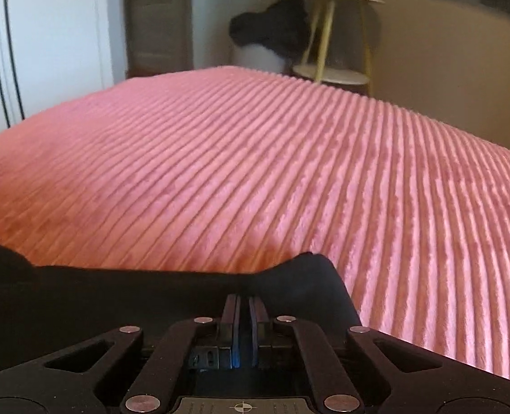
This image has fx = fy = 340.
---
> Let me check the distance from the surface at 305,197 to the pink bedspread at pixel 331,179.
Around 4.2 centimeters.
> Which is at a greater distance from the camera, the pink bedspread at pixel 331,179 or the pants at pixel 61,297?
The pink bedspread.
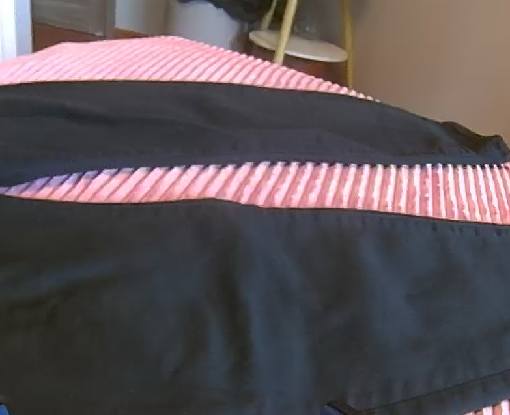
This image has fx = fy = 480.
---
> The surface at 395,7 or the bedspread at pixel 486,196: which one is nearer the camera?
The bedspread at pixel 486,196.
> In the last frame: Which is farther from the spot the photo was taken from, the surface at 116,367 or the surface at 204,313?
The surface at 204,313.
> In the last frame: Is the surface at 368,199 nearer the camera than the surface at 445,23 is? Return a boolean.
True
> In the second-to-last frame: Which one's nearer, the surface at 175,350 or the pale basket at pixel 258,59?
The surface at 175,350.
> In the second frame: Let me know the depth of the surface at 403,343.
Around 25.3 centimeters.
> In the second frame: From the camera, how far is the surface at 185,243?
Around 27.9 centimeters.
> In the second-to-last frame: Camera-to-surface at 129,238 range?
Around 21.4 centimeters.
